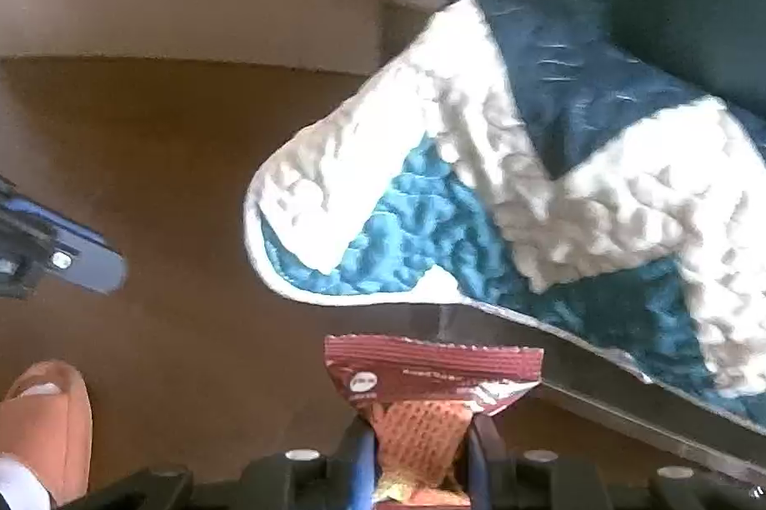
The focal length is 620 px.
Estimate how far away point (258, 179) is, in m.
0.344
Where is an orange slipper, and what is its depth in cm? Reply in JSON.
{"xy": [45, 433], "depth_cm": 49.9}
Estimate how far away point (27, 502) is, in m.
0.435
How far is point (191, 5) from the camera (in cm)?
77.3
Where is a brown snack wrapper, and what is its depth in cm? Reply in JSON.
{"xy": [420, 396], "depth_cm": 13.2}
